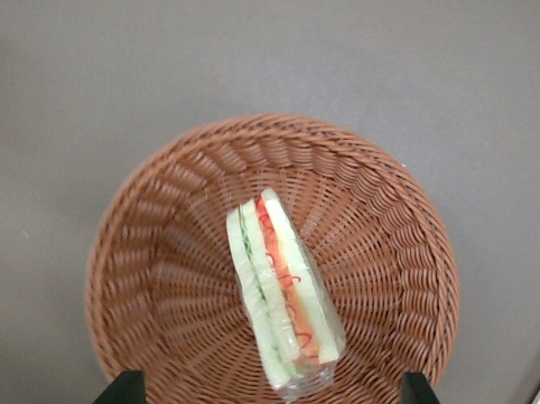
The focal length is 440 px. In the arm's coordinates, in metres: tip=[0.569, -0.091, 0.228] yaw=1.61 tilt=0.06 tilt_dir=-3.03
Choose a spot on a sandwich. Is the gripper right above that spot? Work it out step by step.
Sandwich: pixel (285, 294)
Where the gripper would land: (290, 301)
Offset right in the picture ≈ -0.004 m
Offset up in the picture ≈ 0.003 m
Picture right, in the arm's axes = (cos(yaw), sin(yaw)) = (cos(1.61), sin(1.61)) = (-0.039, 0.999)
Picture up, in the arm's axes = (-sin(yaw), cos(yaw)) = (-0.999, -0.039)
Move = offset right * picture right + offset up * picture up = -0.004 * (-0.039, 0.999) + 0.003 * (-0.999, -0.039) = (-0.003, -0.004) m
New position = tip + move = (0.569, -0.091) + (-0.003, -0.004) = (0.566, -0.095) m
Distance to move = sqrt((-0.003)^2 + (-0.004)^2) = 0.005 m
Lined up (within 0.02 m)? 0.005 < 0.02, so yes
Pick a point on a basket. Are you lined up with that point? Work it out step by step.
Basket: pixel (150, 256)
Where the gripper would land: (290, 301)
Offset right in the picture ≈ -0.123 m
Offset up in the picture ≈ 0.018 m
Picture right, in the arm's axes = (cos(yaw), sin(yaw)) = (cos(1.61), sin(1.61)) = (-0.039, 0.999)
Picture up, in the arm's axes = (-sin(yaw), cos(yaw)) = (-0.999, -0.039)
Move = offset right * picture right + offset up * picture up = -0.123 * (-0.039, 0.999) + 0.018 * (-0.999, -0.039) = (-0.013, -0.124) m
New position = tip + move = (0.569, -0.091) + (-0.013, -0.124) = (0.556, -0.215) m
Distance to move = sqrt((-0.013)^2 + (-0.124)^2) = 0.125 m
Lined up (within 0.02 m)? 0.125 >= 0.02, so no
